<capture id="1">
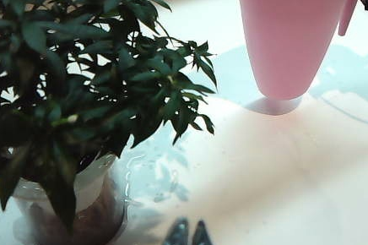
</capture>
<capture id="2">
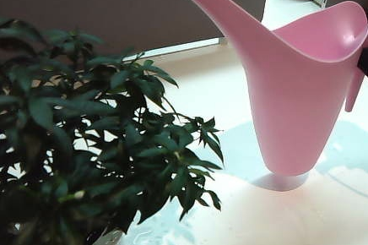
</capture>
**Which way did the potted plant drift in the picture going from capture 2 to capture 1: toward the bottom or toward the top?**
toward the top

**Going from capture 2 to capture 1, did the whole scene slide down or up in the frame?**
up

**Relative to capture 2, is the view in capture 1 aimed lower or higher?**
lower

